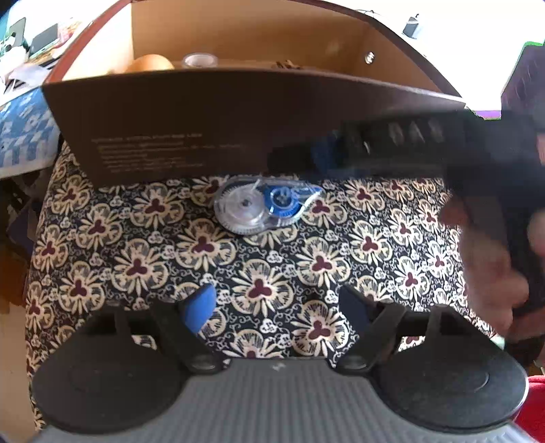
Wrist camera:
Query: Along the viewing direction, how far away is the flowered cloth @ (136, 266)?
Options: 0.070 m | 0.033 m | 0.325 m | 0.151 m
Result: 0.151 m
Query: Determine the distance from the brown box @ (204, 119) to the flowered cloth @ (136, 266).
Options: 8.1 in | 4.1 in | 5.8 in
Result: 4.1 in
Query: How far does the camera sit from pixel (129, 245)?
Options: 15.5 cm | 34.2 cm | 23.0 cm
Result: 15.5 cm
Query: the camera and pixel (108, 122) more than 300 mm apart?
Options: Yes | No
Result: No
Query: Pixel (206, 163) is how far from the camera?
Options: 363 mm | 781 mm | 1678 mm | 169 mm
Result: 169 mm
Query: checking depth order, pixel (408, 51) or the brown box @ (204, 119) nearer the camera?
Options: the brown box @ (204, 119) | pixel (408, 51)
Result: the brown box @ (204, 119)
